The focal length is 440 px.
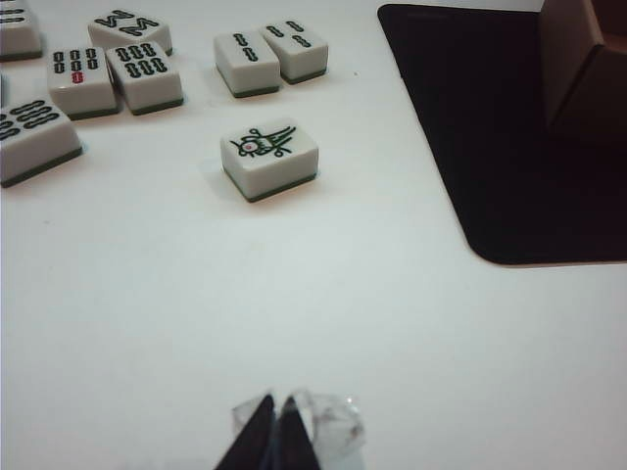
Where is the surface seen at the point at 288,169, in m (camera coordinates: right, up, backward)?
(-0.017, 0.034, -0.230)

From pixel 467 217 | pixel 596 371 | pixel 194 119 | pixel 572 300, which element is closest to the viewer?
pixel 596 371

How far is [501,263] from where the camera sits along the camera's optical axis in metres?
0.22

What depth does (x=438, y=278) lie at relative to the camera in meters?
0.21

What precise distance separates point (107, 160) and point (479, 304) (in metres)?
0.21

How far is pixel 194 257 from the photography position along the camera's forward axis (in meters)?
0.21

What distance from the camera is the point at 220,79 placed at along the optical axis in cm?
30.5

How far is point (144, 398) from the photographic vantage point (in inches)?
6.47

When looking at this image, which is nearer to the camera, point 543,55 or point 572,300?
point 572,300

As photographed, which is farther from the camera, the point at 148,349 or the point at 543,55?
the point at 543,55

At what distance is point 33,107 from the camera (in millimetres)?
234

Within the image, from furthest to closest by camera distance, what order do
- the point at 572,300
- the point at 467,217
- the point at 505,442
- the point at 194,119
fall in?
the point at 194,119 > the point at 467,217 > the point at 572,300 > the point at 505,442

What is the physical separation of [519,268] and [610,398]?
0.07m

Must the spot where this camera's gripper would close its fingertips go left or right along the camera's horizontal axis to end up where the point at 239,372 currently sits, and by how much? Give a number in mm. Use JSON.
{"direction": "left", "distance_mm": 23}

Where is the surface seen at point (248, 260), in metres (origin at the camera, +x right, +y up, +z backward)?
(-0.034, -0.012, -0.208)

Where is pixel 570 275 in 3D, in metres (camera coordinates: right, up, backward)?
(0.121, -0.019, -0.218)

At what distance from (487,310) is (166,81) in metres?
0.22

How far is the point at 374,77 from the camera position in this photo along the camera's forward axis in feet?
1.06

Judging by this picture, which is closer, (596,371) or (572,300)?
(596,371)

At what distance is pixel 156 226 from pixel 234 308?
6.1 cm

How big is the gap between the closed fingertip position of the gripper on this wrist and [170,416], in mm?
84

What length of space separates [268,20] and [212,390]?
31.1 cm

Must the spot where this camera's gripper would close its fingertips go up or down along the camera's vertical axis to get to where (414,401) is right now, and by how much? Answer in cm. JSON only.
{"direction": "down", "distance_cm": 2.6}

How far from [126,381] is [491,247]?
0.17 m

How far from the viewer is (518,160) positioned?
27.0 centimetres

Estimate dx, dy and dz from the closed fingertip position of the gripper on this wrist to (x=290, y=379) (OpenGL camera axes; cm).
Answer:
(-0.3, -1.8, -7.8)

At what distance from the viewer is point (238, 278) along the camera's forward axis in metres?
0.20
